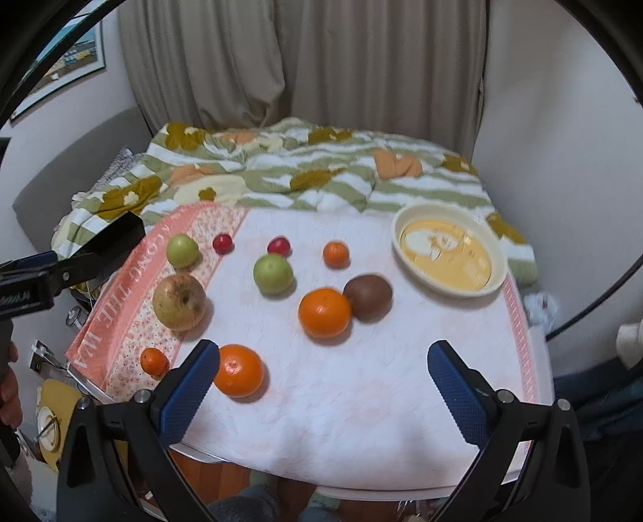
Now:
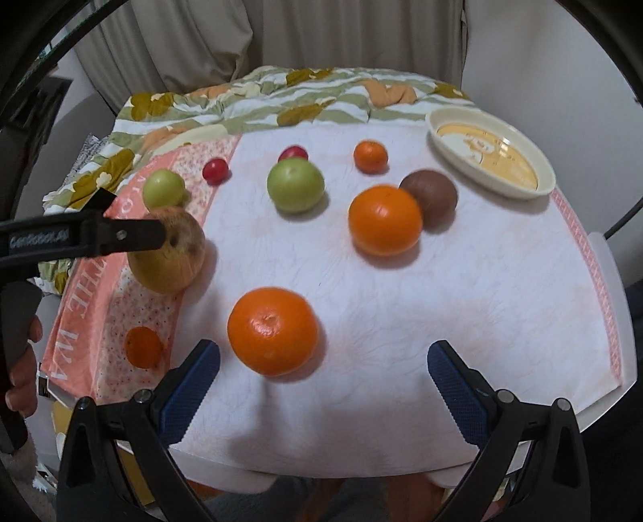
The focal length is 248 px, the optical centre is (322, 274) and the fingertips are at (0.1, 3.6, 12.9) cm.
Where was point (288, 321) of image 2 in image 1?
[244, 367]
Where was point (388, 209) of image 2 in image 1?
[324, 307]
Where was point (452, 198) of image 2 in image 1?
[386, 299]
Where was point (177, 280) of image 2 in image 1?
[184, 325]
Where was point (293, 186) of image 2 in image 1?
[269, 277]
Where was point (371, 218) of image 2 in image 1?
[312, 312]
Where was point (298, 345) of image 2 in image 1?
[247, 383]
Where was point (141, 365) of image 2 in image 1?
[149, 372]
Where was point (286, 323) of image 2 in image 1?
[243, 368]
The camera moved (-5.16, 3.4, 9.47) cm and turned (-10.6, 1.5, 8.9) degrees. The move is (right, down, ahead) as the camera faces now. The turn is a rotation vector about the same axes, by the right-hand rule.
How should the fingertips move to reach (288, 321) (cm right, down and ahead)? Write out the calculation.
Same point in image 1: (244, 367)
Lens distortion: too large to triangulate
Depth by eye ≈ 13.9 cm
Right of the camera = (x - centre x) × depth / focal length = (288 - 322) × 13.9 / 248 = -1.9 cm
Down from the camera = (y - centre y) × depth / focal length = (321 - 274) × 13.9 / 248 = 2.6 cm
Offset = (right, down, depth) - fingertips = (-1.9, 2.6, 13.9) - (0.1, 3.6, 12.9) = (-2.0, -1.0, 1.0) cm
If I closed now, would that point be between the fingertips? maybe
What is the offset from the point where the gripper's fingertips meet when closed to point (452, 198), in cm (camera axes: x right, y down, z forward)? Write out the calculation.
Same point in image 1: (386, 299)
Lens distortion: too large to triangulate
Depth by eye ≈ 18.8 cm
Right of the camera ≈ 11.4 cm
Down from the camera ≈ -6.6 cm
Offset = (right, down, depth) - fingertips = (11.4, -6.6, 18.8) - (0.1, 3.6, 12.9) = (11.3, -10.2, 5.9) cm
If I closed now, would that point be between the fingertips? no
